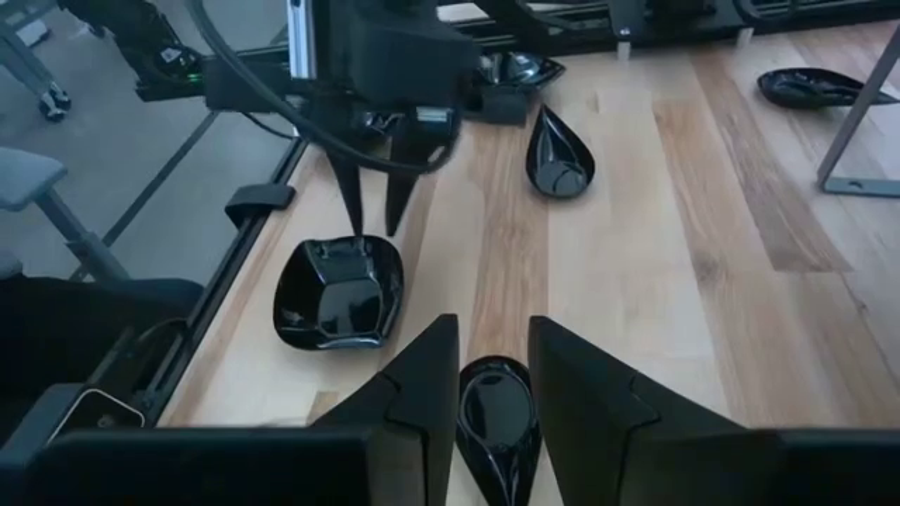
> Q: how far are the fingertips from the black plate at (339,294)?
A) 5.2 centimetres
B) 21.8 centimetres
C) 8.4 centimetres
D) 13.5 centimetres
B
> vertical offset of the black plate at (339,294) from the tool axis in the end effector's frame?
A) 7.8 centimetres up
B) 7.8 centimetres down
B
